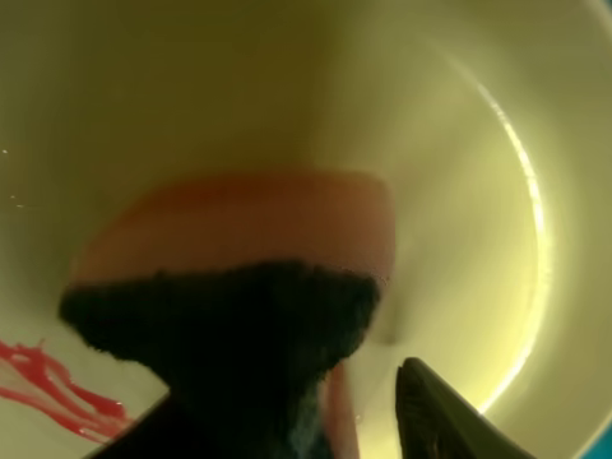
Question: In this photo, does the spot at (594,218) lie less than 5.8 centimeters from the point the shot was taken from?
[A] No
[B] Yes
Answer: [A] No

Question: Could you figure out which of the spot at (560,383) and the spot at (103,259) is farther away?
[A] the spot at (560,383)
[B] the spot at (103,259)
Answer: [A] the spot at (560,383)

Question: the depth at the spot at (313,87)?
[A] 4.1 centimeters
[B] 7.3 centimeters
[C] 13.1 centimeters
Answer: [B] 7.3 centimeters

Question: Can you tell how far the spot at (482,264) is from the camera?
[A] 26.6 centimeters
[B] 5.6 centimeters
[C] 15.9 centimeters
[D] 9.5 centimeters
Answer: [D] 9.5 centimeters

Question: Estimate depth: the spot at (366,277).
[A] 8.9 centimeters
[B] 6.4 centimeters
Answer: [A] 8.9 centimeters

